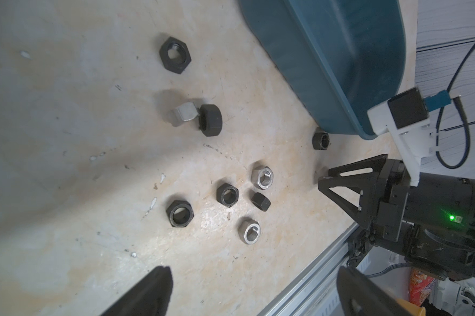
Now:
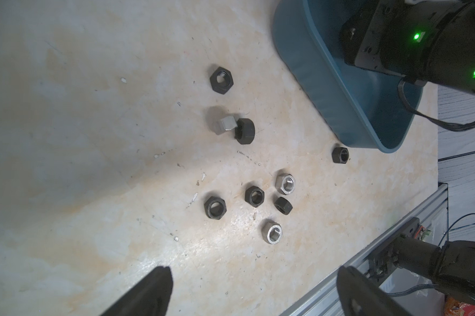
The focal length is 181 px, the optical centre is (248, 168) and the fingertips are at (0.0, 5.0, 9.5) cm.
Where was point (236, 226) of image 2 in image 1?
[208, 230]
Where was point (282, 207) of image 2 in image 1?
[259, 204]
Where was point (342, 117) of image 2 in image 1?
[322, 101]
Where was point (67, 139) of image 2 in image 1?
out of view
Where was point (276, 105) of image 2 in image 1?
[248, 86]
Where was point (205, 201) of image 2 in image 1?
[167, 207]
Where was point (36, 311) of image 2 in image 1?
out of view
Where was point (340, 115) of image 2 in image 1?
[320, 100]
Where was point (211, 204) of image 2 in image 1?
[174, 210]
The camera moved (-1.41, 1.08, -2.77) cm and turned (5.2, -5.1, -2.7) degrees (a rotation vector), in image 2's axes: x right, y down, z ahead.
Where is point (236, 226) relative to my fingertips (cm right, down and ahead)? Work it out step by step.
In image 1: (208, 230)
Lens distortion: small
With the camera's turn undone = (208, 230) rotated by (-5.2, 5.1, 2.7) degrees = (220, 246)
Shift in y = 246 - 226 = 20 px
Pixels from centre = 246 - 168 = 78 px
Depth = (focal length * move down - pixels from centre * move ahead) / shift = (181 * 1.08 - 78 * (-2.77)) / 20 = (195.48 - (-216.06)) / 20 = 411.54 / 20 = 20.6 cm
Right of the camera ~ -1.4 cm
Down from the camera ~ 6.2 cm
Offset = (right, down, depth) - fingertips = (-1.4, 6.2, 20.6) - (0.0, 5.0, 9.5) = (-1.4, 1.2, 11.1) cm
Between the fingers? no
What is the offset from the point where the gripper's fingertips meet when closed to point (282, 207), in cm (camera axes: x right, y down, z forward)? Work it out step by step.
In image 1: (259, 204)
Lens distortion: small
With the camera's turn undone = (259, 204) rotated by (-5.2, 5.1, 2.7) degrees = (274, 223)
Shift in y = 223 - 207 = 16 px
Pixels from centre = 223 - 168 = 55 px
Depth = (focal length * move down - pixels from centre * move ahead) / shift = (181 * 1.08 - 55 * (-2.77)) / 16 = (195.48 - (-152.35)) / 16 = 347.83 / 16 = 21.7 cm
Right of the camera ~ 4.1 cm
Down from the camera ~ 4.4 cm
Offset = (right, down, depth) - fingertips = (4.1, 4.4, 21.7) - (0.0, 5.0, 9.5) = (4.1, -0.6, 12.2) cm
Between the fingers? no
